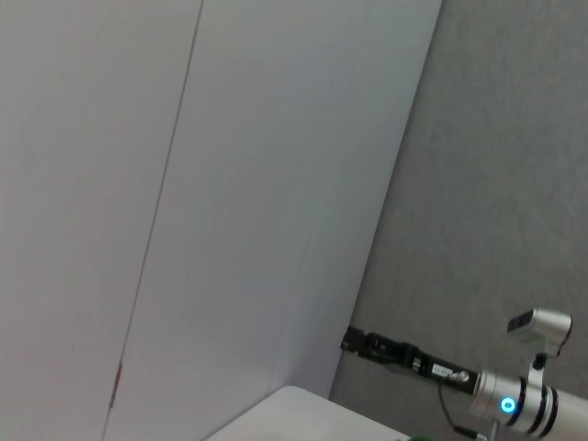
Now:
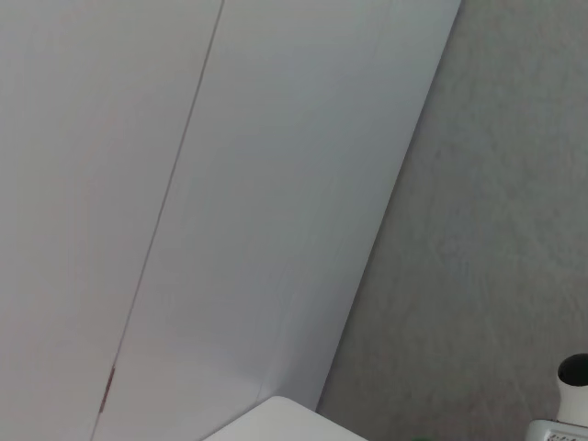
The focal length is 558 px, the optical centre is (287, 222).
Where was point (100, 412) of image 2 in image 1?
[110, 407]
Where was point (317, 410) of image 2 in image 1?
[331, 399]
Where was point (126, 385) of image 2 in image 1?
[134, 380]
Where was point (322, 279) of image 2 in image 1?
[325, 268]
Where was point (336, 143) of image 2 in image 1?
[329, 130]
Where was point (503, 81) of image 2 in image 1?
[494, 58]
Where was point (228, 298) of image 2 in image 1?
[231, 289]
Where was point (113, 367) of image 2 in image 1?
[120, 362]
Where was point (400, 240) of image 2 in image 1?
[401, 224]
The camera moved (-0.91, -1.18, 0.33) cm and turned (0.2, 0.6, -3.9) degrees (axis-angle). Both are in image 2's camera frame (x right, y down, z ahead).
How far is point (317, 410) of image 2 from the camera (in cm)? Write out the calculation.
Match in image 1: (331, 399)
Lens distortion: small
Corrected for the turn = (331, 399) rotated by (-0.2, -0.6, 3.9) degrees = (313, 403)
Parallax in y = 403 - 410 = -7 px, too small to triangulate
Estimated depth ≈ 125.0 cm
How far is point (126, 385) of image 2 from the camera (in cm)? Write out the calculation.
Match in image 1: (134, 380)
Lens distortion: small
Corrected for the turn = (134, 380) rotated by (-0.2, -0.6, 3.9) degrees = (117, 372)
Parallax in y = 372 - 385 = -13 px
Pixels from centre = 372 - 222 = 150 px
Depth = (focal length · move down - pixels from centre · move ahead) / parallax = (558 · (-1.18) - 150 · 0.33) / (-13) = (-658.44 - 49.5) / (-13) = -707.94 / (-13) = 54.5 cm
